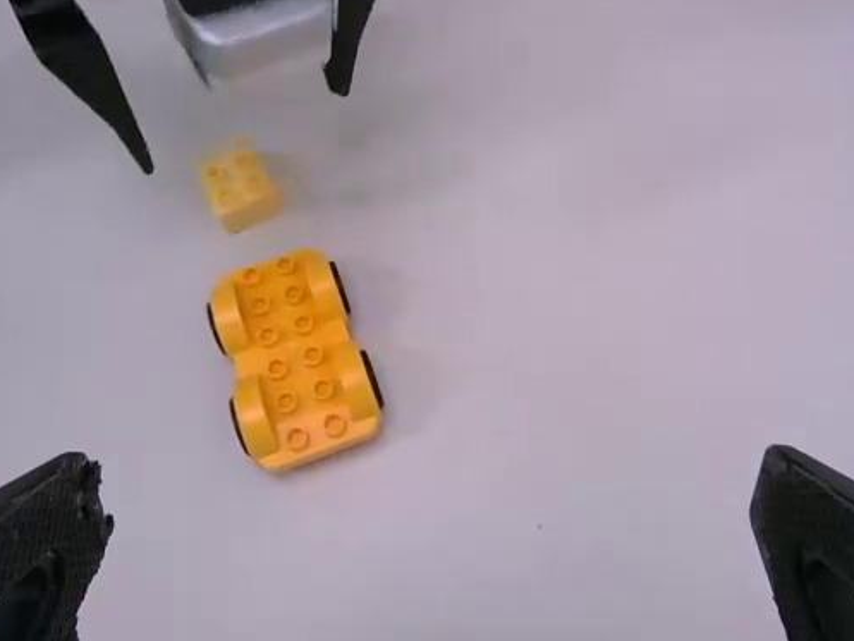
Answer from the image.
> How far is the block seen at column 243, row 195 from my fingertips? A rough figure will do.
That's about 265 millimeters.
